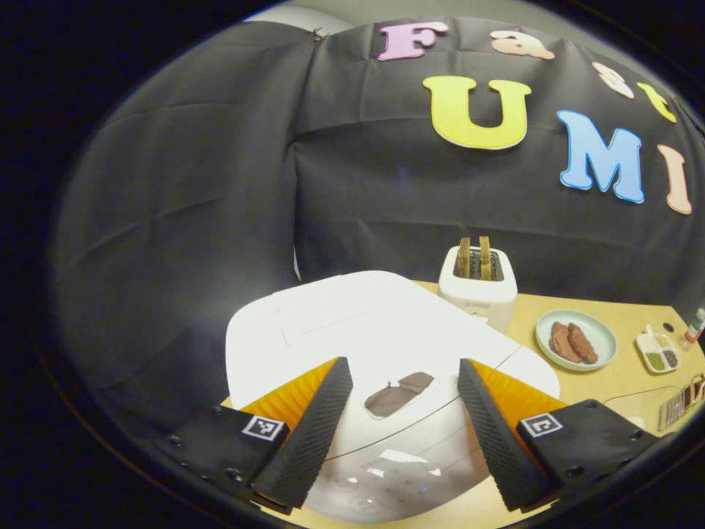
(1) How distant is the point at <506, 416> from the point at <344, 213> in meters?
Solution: 0.813
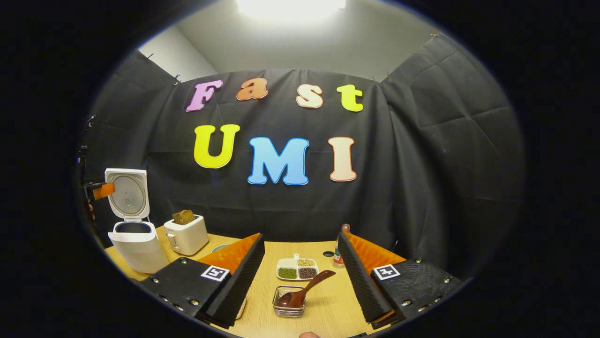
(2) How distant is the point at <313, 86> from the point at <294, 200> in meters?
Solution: 0.902
